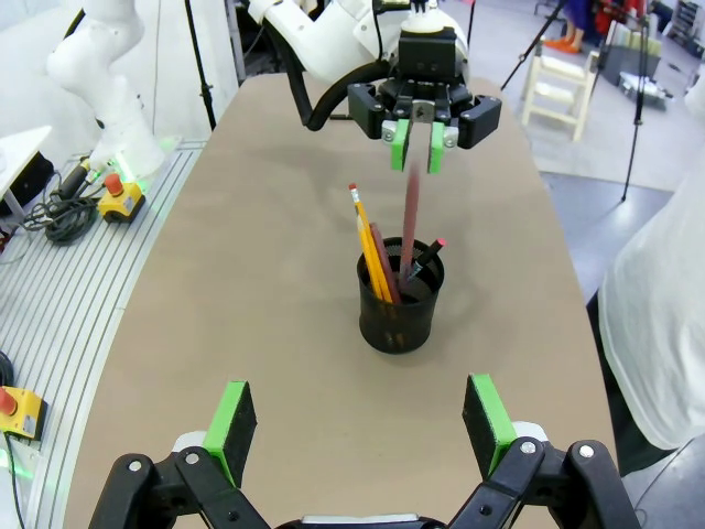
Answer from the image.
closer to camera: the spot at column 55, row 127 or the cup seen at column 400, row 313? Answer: the cup seen at column 400, row 313
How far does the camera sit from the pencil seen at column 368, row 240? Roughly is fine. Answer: 376 mm
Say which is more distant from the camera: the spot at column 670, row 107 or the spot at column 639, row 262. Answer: the spot at column 670, row 107
